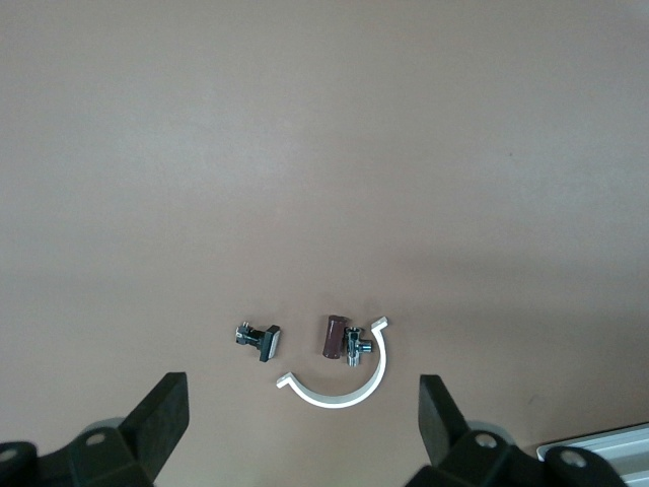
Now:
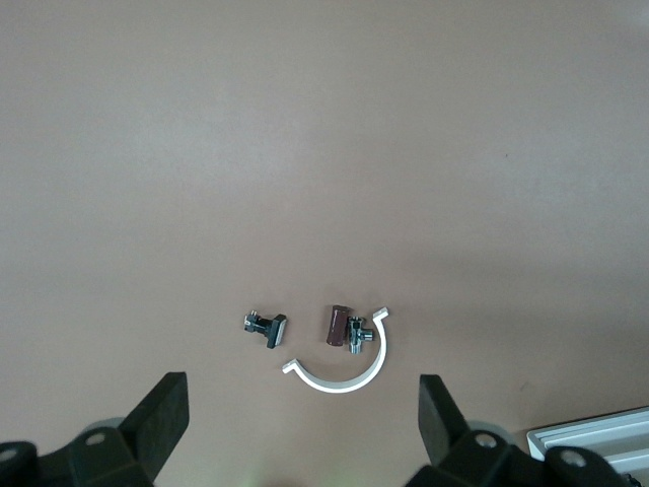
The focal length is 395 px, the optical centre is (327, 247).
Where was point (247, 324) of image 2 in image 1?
[239, 336]
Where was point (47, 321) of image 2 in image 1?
[28, 335]
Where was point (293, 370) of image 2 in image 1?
[288, 385]
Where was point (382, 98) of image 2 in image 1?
[378, 96]
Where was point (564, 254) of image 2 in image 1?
[573, 258]
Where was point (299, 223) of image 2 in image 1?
[292, 229]
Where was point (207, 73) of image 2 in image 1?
[193, 72]
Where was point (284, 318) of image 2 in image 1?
[278, 329]
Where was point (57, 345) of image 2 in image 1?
[39, 360]
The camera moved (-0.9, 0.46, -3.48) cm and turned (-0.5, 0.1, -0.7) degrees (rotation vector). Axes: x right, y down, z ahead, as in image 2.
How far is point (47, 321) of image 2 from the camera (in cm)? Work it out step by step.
Match in image 1: (28, 335)
Lens distortion: small
Without the rotation = (28, 335) rotated by (0.5, -0.1, 0.7) degrees = (26, 328)
Parallax in x = 26 − 47 = -21 px
Pixels from centre = 26 − 327 = -301 px
Depth = (focal length × move right − pixels from centre × move ahead) / parallax = (395 × (-0.9) − (-301) × (-3.48)) / (-21) = (-355.5 − 1047.48) / (-21) = -1402.98 / (-21) = 66.8 cm
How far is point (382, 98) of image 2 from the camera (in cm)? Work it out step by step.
Match in image 1: (378, 96)
Lens distortion: small
Without the rotation = (378, 96) rotated by (0.5, -0.1, 0.7) degrees = (379, 93)
Parallax in y = 93 − 98 = -5 px, too small to triangulate
Depth ≈ 60.5 cm
